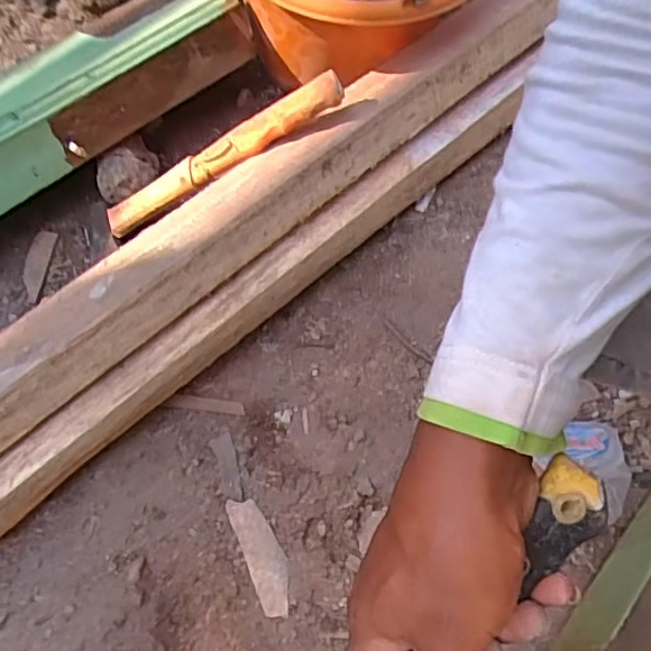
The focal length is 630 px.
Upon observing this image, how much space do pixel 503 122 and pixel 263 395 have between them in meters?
0.345

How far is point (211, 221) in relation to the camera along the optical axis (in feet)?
1.525

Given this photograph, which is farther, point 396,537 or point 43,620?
point 43,620

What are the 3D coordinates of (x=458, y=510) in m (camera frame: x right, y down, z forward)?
(0.051, 0.070, 0.238)

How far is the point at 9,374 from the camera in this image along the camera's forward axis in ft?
1.342

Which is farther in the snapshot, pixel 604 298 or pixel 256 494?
pixel 256 494

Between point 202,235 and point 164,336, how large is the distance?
8.1 centimetres

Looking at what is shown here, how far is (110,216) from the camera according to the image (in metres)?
0.553

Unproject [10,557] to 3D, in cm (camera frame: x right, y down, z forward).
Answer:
(-22.7, 16.7, 45.1)

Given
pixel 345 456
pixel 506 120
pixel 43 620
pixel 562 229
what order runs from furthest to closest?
pixel 506 120 > pixel 345 456 > pixel 43 620 > pixel 562 229

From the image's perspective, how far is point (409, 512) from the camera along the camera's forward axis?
24.7 cm

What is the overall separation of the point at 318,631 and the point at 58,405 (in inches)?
9.85

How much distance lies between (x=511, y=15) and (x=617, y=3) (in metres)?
0.378

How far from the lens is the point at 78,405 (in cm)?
44.3

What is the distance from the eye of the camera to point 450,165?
1.911ft

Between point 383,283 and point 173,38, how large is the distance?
279mm

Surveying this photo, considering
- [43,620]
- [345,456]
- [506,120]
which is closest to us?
[43,620]

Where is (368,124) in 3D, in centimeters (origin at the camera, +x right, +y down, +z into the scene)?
(3.4, -16.0, 49.8)

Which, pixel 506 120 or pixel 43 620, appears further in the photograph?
pixel 506 120

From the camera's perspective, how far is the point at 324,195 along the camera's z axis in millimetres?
509

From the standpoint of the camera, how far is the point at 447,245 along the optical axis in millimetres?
583

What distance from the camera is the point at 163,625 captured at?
0.463 meters

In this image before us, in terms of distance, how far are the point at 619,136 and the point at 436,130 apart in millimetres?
344
